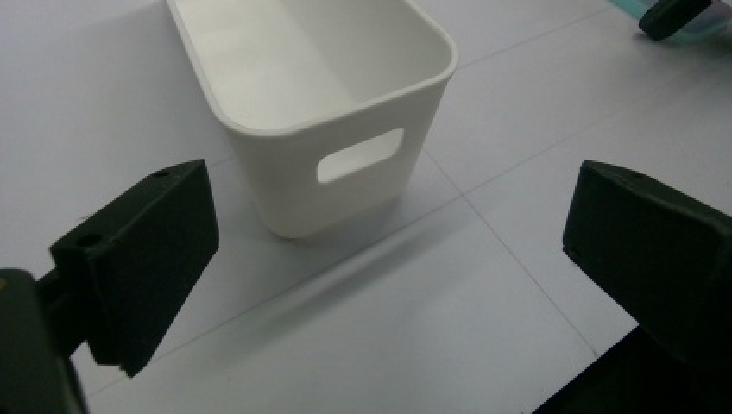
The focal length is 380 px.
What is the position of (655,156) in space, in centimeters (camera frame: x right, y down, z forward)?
(19.7, -3.5, 25.3)

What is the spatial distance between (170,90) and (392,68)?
0.531 ft

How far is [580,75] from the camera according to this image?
0.956ft

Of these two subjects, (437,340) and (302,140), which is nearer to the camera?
(302,140)

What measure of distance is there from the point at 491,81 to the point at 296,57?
0.147 m

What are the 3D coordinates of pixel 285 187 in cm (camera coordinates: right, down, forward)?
(-3.3, -0.8, 15.2)

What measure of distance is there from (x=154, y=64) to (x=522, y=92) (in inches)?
10.64

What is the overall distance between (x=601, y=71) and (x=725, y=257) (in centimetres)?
29.3

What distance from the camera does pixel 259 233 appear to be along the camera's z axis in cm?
20.6

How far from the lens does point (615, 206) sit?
79 mm

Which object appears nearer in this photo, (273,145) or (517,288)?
(273,145)

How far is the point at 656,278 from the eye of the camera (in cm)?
7.1

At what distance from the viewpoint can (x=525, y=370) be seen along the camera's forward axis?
0.585 ft

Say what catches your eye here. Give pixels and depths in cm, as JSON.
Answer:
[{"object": "white bin", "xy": [320, 95], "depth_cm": 26.1}]

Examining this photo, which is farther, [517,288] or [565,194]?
[565,194]

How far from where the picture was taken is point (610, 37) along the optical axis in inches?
12.54

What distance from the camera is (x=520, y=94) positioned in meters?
0.276

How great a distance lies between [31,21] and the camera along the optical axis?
28.7 centimetres
